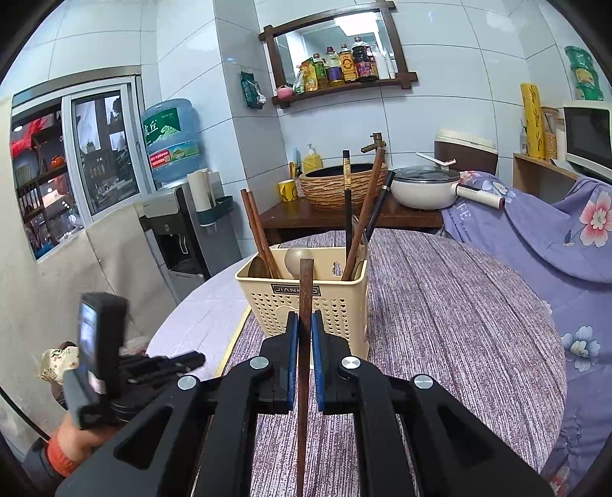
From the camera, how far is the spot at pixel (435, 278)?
Roughly 414 mm

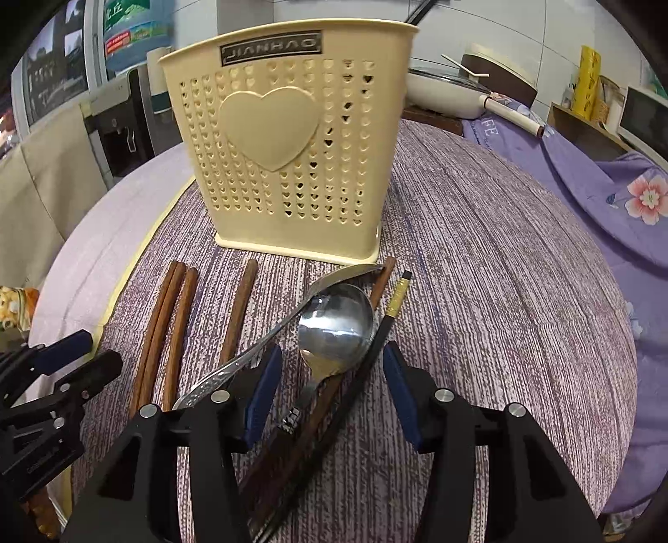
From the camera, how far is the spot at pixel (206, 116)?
Roughly 109 mm

